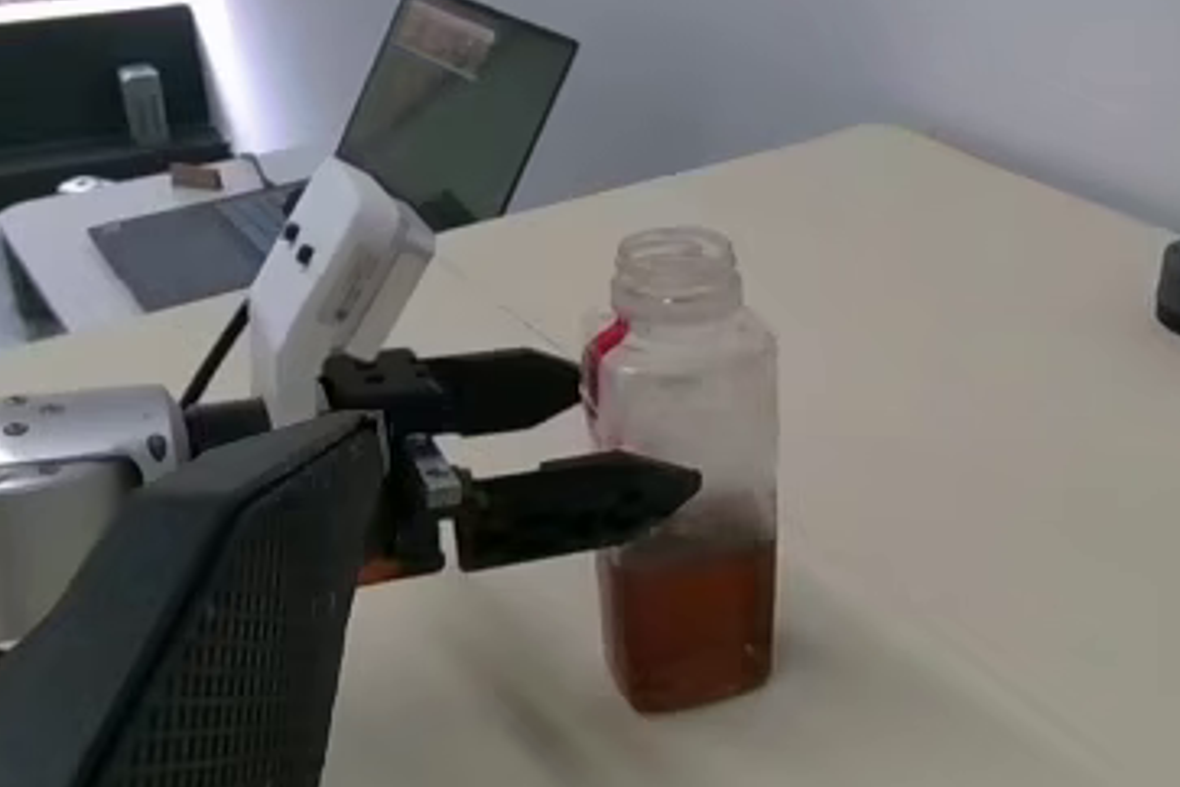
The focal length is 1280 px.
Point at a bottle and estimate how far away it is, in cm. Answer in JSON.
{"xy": [677, 365], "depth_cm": 35.7}
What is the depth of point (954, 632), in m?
0.445
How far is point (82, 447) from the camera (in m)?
0.302
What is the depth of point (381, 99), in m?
1.032
